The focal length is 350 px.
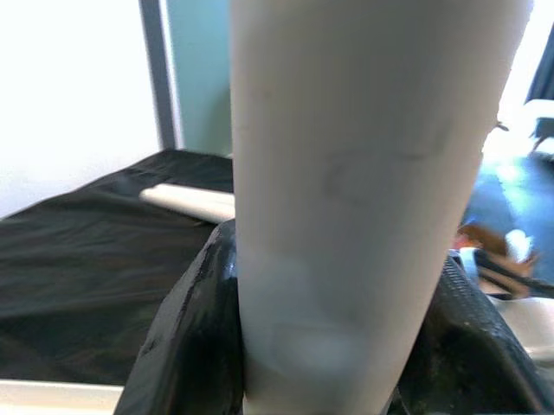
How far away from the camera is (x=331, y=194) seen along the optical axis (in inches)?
2.08

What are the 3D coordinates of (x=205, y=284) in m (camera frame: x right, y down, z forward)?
(-0.013, 0.014, 0.062)

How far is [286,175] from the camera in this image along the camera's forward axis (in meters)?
0.05

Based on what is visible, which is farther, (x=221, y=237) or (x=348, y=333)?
(x=221, y=237)

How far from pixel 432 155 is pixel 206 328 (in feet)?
0.14

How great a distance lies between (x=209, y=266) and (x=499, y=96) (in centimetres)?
5.5

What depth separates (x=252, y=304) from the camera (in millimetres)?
59

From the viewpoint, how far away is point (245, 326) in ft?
0.20

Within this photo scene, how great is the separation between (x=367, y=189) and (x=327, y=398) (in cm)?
3.8

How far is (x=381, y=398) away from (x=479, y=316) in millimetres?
24

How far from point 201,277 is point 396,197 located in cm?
3.7

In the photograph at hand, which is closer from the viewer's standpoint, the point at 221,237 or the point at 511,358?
the point at 511,358

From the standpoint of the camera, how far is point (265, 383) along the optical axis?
0.211ft

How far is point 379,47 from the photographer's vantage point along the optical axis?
0.04 m

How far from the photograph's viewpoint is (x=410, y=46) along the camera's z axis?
4.3 cm

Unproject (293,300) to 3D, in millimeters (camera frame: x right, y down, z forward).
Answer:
(2, 14, 54)

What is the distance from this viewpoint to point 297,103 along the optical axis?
0.161 ft

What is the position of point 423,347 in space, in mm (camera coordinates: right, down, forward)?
(25, 25, 61)

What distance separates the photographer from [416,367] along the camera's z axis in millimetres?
63

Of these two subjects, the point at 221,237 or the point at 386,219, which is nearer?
the point at 386,219
